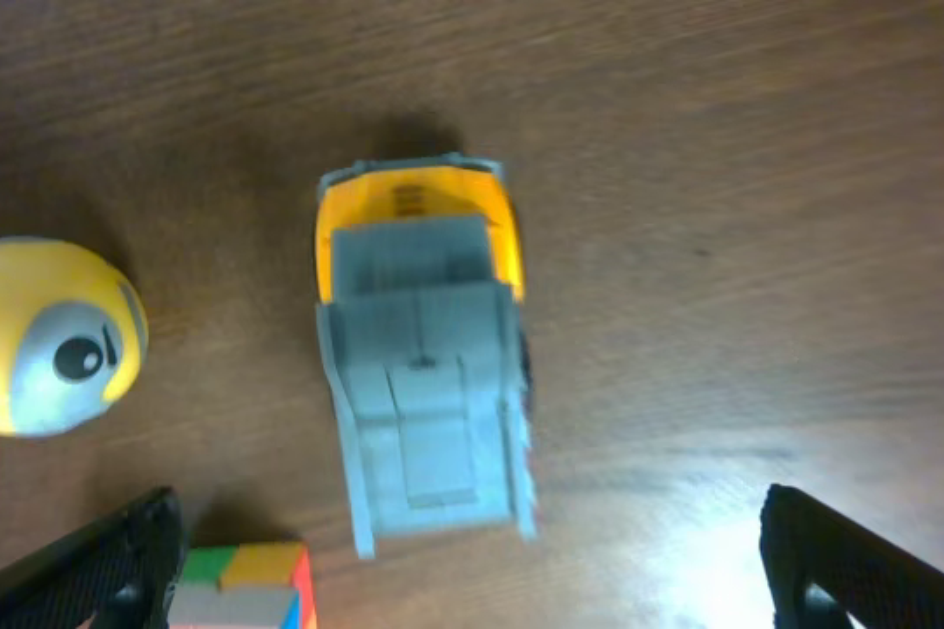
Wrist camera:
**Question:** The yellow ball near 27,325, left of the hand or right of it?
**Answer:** left

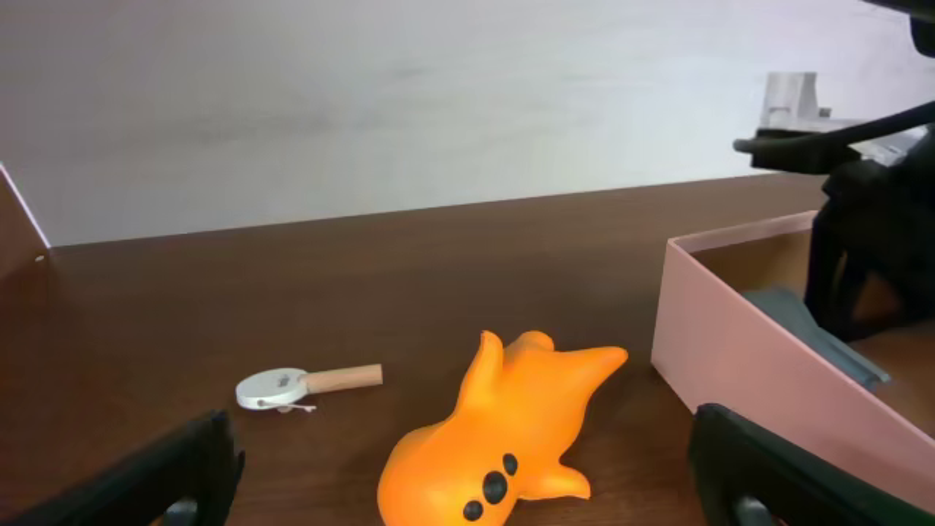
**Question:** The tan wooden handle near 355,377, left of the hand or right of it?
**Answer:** left

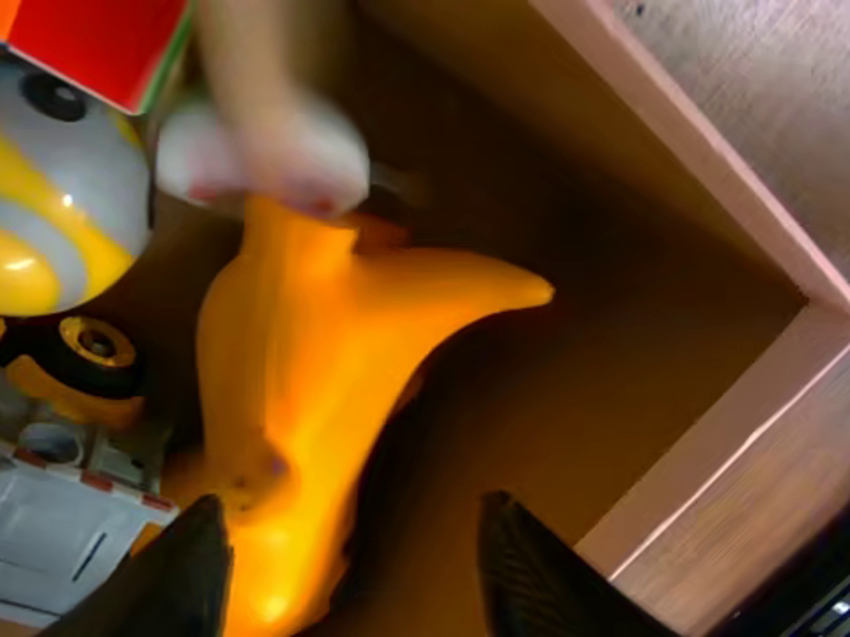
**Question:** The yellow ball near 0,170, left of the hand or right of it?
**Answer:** left

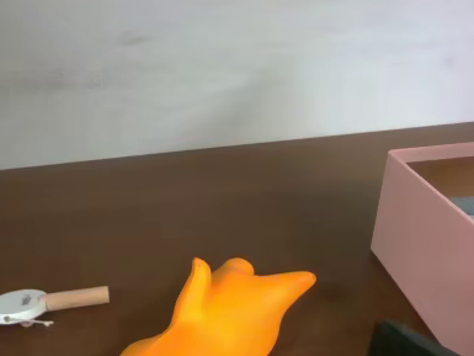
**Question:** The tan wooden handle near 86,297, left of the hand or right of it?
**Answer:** left

